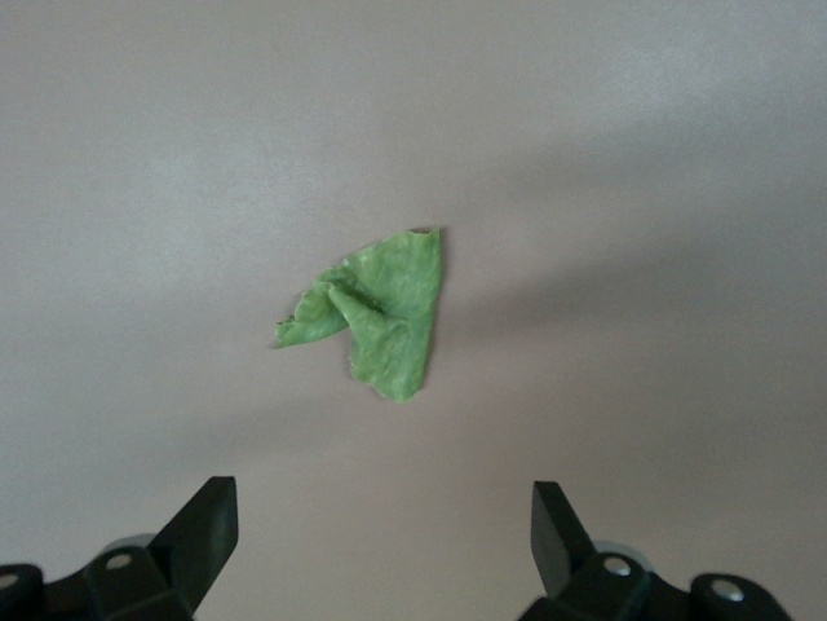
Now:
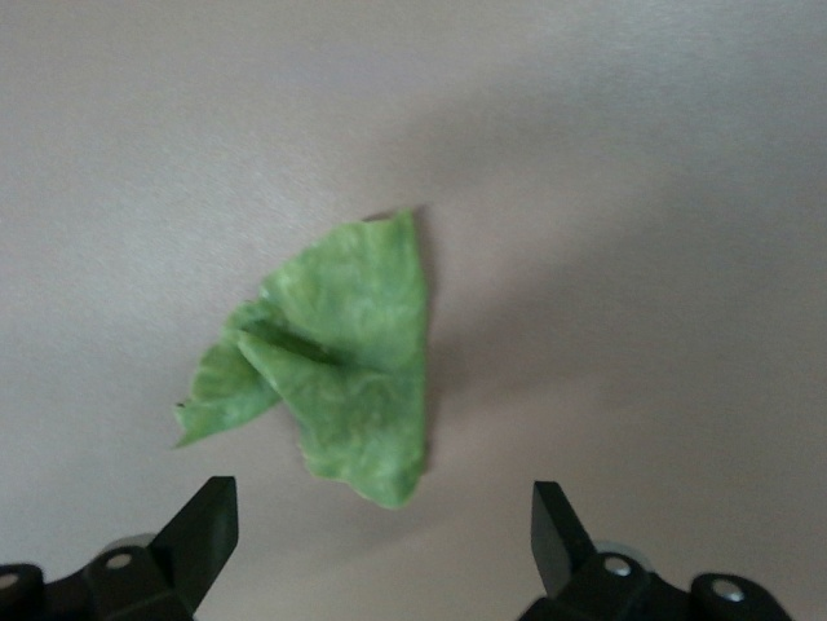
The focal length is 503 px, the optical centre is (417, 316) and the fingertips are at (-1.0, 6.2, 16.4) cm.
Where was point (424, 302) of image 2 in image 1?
[438, 283]
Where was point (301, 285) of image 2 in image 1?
[372, 262]
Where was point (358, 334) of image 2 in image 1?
[398, 295]
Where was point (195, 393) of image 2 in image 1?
[297, 315]
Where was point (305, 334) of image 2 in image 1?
[366, 291]
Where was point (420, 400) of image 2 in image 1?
[426, 340]
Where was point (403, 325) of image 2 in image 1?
[424, 294]
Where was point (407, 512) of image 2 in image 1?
[406, 410]
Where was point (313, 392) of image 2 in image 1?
[366, 325]
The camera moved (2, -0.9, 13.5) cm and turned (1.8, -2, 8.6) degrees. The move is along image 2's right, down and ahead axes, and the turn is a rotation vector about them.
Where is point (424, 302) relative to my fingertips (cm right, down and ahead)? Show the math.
Same point in image 1: (438, 283)
Lens distortion: small
With the camera's turn undone = (438, 283) rotated by (-1.8, 2, -8.6) degrees = (452, 295)
Shift in x = 452 - 424 = 28 px
Pixels from centre = 452 - 417 = 35 px
Depth = (focal length * move right - pixels from centre * move ahead) / shift = (503 * 2 - 35 * 13.5) / 28 = (1006 - 472.5) / 28 = 533.5 / 28 = 19.1 cm
Right of the camera = (x - centre x) * depth / focal length = (424 - 417) * 19.1 / 503 = 0.3 cm
Down from the camera = (y - centre y) * depth / focal length = (302 - 316) * 19.1 / 503 = -0.5 cm
Offset = (right, down, depth) - fingertips = (0.3, -0.5, 19.1) - (-1.0, 6.2, 16.4) = (1.3, -6.7, 2.7) cm
Is that point where the fingertips would close? no
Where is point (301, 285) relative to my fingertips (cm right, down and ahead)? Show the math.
Same point in image 1: (372, 262)
Lens distortion: small
With the camera's turn undone = (372, 262) rotated by (-1.8, 2, -8.6) degrees = (383, 284)
Shift in x = 383 - 301 = 82 px
Pixels from centre = 383 - 417 = -34 px
Depth = (focal length * move right - pixels from centre * move ahead) / shift = (503 * 2 - (-34) * 13.5) / 82 = (1006 - (-459)) / 82 = 1465 / 82 = 17.9 cm
Right of the camera = (x - centre x) * depth / focal length = (301 - 417) * 17.9 / 503 = -4.1 cm
Down from the camera = (y - centre y) * depth / focal length = (285 - 316) * 17.9 / 503 = -1.1 cm
Offset = (right, down, depth) - fingertips = (-4.1, -1.1, 17.9) - (-1.0, 6.2, 16.4) = (-3.1, -7.3, 1.5) cm
Is that point where the fingertips would close? no
